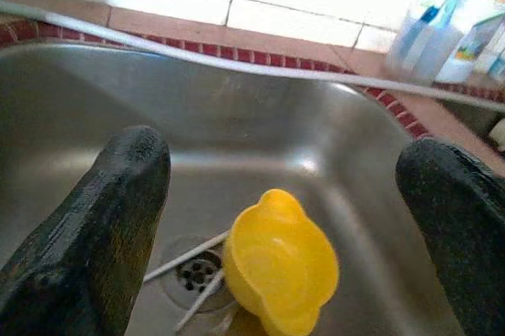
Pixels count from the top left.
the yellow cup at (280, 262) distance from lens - 13.0 inches
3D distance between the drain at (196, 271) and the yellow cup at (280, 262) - 3.3 inches
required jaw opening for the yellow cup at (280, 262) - 4.2 inches
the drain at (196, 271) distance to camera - 13.8 inches
